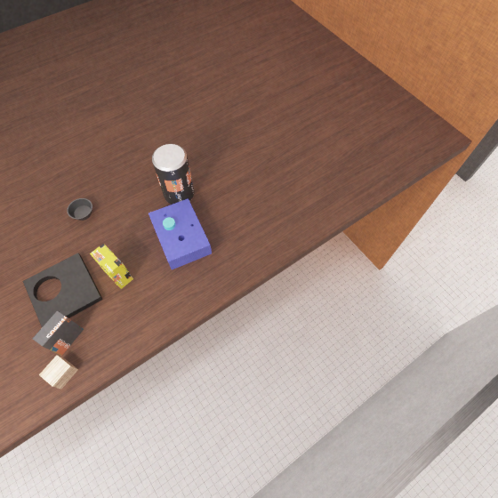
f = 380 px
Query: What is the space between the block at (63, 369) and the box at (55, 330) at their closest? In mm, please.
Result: 9 mm
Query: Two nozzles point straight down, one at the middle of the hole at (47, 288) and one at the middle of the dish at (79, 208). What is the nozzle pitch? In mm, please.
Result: 176 mm
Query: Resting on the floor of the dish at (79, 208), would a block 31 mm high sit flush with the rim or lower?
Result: no
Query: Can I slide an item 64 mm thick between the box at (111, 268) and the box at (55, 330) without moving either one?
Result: yes
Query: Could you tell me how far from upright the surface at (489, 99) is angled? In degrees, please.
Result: 0°
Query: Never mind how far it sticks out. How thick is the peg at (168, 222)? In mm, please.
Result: 23 mm
